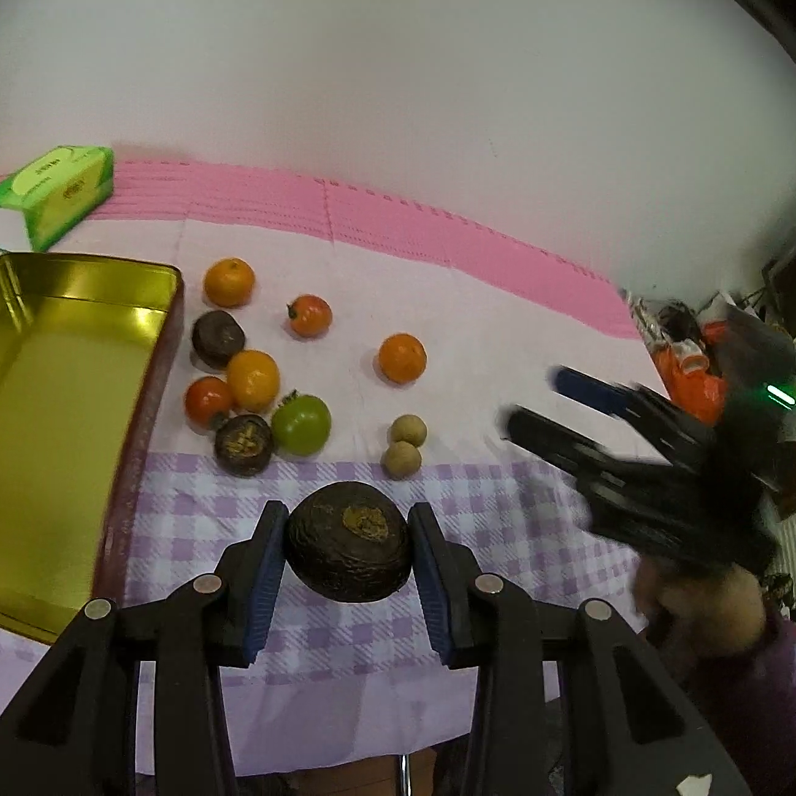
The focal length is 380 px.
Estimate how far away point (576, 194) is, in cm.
45.7
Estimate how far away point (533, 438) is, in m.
0.154
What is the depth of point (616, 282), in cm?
62.7
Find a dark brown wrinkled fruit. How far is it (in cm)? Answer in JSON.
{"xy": [348, 541], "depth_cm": 9.4}
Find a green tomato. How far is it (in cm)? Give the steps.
Position in the image: (301, 424)
Endpoints: (291, 455), (309, 395)
Size in pixels = √((309 - 291)² + (455 - 395)²) = 63 px
Physical size ≈ 3.8 cm
Depth = focal length × physical size / size in pixels = 380 × 3.8 / 63 = 22.9 cm
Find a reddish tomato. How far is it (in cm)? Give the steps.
Position in the image: (309, 314)
Endpoints: (287, 317), (332, 317)
Size in pixels = 332 - 287 = 45 px
Physical size ≈ 3.4 cm
Depth = focal length × physical size / size in pixels = 380 × 3.4 / 45 = 28.7 cm
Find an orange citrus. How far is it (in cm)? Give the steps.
Position in the image: (253, 379)
Endpoints: (252, 349), (252, 412)
Size in pixels = 412 - 349 = 63 px
Physical size ≈ 3.9 cm
Depth = focal length × physical size / size in pixels = 380 × 3.9 / 63 = 23.5 cm
